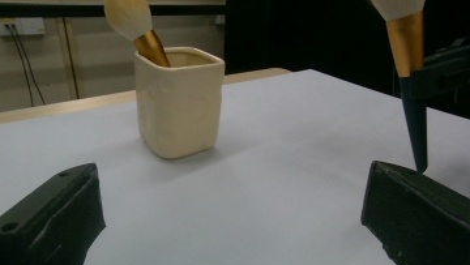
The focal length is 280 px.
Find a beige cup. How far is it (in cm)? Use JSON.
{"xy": [179, 88], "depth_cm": 28.0}
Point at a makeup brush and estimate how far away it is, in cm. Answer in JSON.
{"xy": [122, 21], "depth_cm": 27.9}
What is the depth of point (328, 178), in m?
0.324
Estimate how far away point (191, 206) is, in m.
0.269
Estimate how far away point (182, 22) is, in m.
1.622
